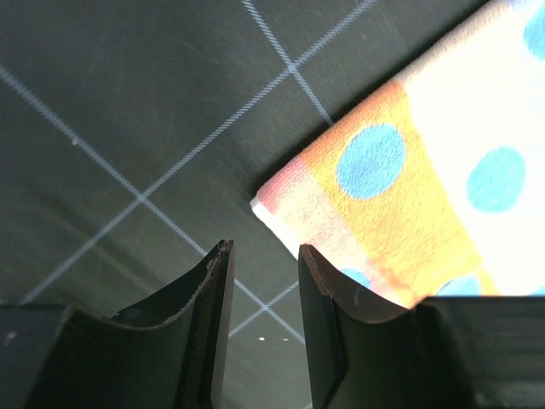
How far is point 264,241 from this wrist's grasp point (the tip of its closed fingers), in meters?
0.056

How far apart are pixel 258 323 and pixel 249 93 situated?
0.496 feet

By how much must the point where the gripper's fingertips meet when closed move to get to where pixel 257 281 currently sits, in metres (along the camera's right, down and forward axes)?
(-0.007, 0.030, 0.067)

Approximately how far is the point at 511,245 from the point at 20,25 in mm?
308

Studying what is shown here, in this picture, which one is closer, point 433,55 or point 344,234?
point 433,55

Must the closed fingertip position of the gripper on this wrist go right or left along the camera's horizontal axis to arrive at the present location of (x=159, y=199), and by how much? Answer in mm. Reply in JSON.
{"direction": "left", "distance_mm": 59}

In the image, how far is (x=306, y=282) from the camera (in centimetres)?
11.5

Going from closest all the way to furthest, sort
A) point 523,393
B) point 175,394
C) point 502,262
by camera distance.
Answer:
point 523,393 → point 175,394 → point 502,262

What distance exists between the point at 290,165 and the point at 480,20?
0.122 metres

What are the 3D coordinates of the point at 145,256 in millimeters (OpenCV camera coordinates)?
(-75, 29, 194)

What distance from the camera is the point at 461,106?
0.184m

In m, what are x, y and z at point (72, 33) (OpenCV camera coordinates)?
(-0.088, -0.076, 0.145)

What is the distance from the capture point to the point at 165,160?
0.572 feet

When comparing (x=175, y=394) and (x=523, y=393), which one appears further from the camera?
(x=175, y=394)

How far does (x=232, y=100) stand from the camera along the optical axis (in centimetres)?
16.9

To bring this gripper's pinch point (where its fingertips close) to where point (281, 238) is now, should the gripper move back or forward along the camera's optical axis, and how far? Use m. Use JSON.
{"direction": "forward", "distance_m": 0.047}

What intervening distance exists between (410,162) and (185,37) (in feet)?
0.448

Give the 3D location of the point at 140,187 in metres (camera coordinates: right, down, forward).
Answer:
(-0.071, -0.010, 0.178)

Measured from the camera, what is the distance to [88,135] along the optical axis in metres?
0.163

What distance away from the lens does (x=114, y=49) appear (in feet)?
0.493

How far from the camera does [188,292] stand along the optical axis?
8.7 cm

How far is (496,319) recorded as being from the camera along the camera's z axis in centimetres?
3.3

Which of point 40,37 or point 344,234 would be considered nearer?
point 40,37

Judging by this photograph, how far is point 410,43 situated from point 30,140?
19.7 centimetres

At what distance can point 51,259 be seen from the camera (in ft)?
0.605

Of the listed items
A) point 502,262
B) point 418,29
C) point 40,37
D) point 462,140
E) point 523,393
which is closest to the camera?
point 523,393

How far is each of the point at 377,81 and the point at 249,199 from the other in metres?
0.095
